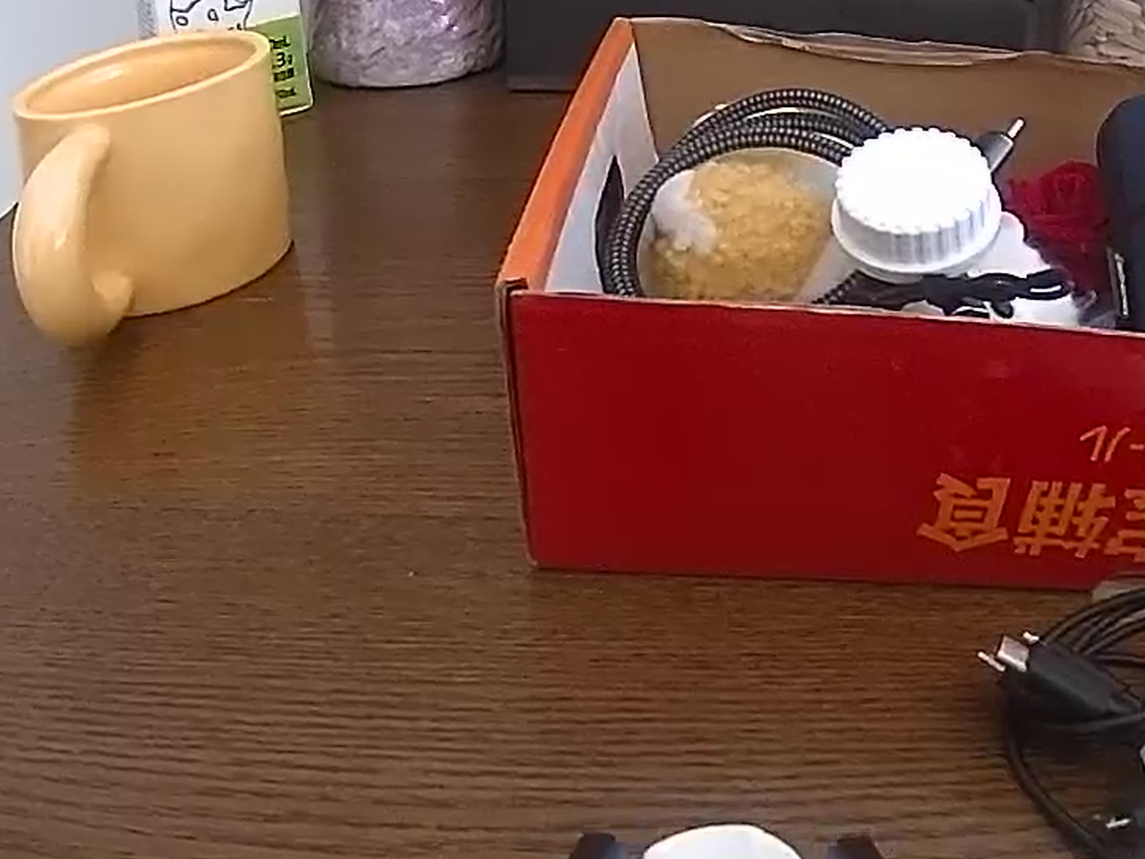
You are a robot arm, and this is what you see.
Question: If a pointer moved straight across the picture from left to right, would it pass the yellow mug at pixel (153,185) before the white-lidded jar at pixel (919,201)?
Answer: yes

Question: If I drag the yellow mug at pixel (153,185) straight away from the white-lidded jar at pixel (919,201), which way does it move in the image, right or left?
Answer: left

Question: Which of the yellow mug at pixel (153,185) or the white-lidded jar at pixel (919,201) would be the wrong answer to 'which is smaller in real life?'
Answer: the yellow mug

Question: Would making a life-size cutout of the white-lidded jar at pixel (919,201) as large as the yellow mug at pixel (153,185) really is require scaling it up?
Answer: yes

